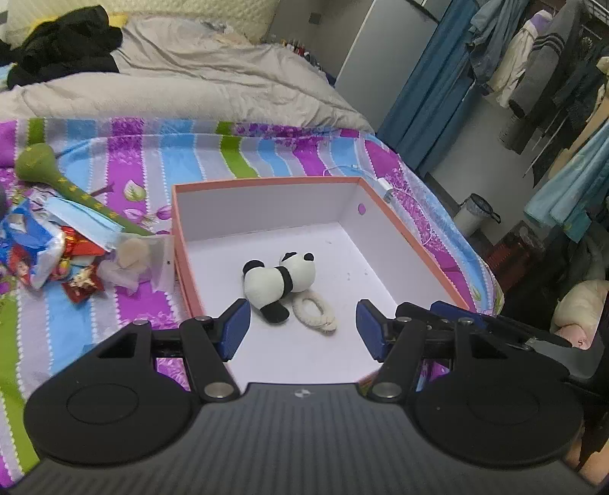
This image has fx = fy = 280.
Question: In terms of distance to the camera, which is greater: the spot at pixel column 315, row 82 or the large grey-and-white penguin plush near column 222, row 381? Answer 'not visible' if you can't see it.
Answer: not visible

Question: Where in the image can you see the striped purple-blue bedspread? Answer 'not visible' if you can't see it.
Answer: column 115, row 152

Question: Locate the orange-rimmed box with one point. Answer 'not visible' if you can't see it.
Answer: column 267, row 182

